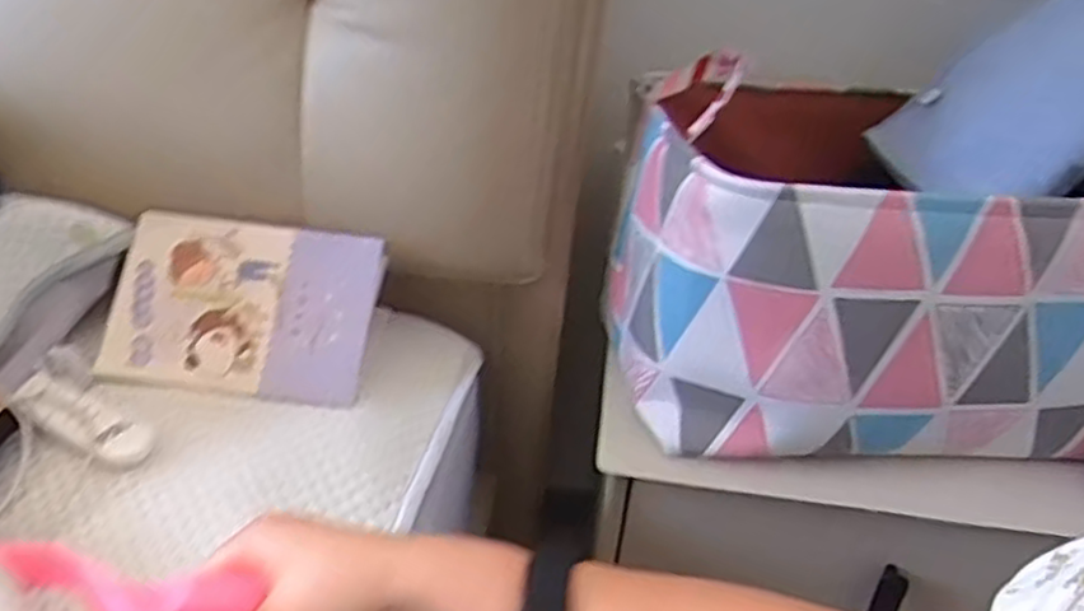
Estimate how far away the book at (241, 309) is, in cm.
68.6
